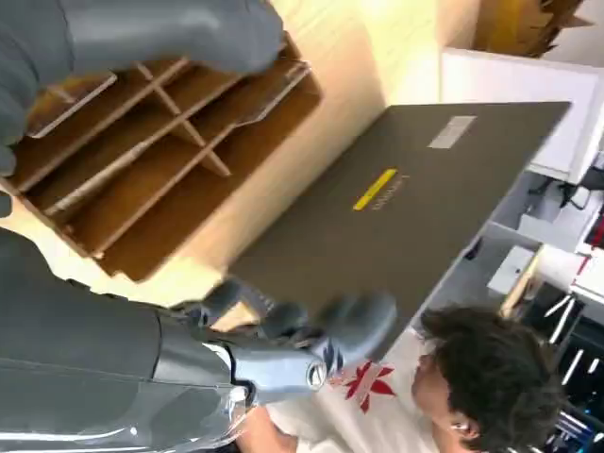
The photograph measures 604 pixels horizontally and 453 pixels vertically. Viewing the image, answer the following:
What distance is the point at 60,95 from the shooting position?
0.215 metres

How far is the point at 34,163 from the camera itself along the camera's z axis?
0.230m

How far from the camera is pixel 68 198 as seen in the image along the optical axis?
0.238m

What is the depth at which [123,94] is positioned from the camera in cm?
24.8

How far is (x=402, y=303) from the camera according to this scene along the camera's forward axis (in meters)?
0.345

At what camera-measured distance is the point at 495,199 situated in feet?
1.255
